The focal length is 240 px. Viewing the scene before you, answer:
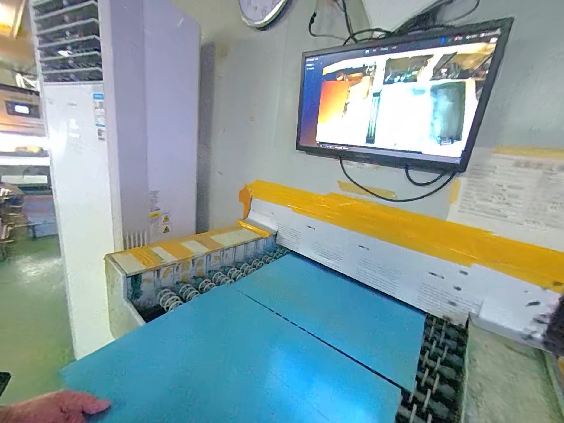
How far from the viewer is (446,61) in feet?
1.787

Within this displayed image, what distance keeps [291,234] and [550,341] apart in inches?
29.63

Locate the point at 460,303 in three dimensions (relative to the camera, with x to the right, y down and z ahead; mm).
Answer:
(481, 248, 640)

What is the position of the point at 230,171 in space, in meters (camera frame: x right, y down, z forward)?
(-0.282, -0.217, 1.297)

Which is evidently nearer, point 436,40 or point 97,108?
point 436,40

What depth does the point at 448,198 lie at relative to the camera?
0.634 metres

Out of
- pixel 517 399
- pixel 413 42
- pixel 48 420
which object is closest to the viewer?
pixel 48 420

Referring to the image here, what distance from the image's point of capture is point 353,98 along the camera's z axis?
70.9 cm

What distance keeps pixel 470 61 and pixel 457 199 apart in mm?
320

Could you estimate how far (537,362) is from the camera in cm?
48.7

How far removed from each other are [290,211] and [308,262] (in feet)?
0.708

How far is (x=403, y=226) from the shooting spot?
2.341 ft

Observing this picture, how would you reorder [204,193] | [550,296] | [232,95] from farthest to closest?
[204,193], [232,95], [550,296]

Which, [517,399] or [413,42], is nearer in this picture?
[517,399]

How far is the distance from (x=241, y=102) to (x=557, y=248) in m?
1.277

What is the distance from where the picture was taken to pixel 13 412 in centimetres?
32.6

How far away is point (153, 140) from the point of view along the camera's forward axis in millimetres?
1387

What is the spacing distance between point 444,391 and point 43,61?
5.673ft

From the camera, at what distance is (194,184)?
4.480 ft

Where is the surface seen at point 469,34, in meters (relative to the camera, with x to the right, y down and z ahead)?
(0.400, -0.377, 0.507)

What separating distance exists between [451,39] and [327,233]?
2.028ft

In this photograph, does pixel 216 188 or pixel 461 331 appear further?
pixel 216 188

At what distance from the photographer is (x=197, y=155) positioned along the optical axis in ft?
4.320
